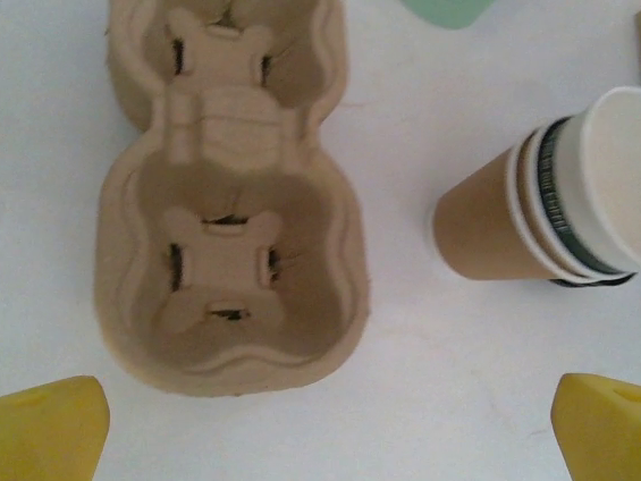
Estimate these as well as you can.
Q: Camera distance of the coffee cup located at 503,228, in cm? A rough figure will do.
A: 24 cm
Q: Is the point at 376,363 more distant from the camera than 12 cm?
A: Yes
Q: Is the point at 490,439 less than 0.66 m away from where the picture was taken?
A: Yes
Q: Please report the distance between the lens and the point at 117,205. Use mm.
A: 161 mm
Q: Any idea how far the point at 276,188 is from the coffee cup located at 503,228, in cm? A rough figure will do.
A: 12 cm
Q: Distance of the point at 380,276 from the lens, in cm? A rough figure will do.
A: 28 cm
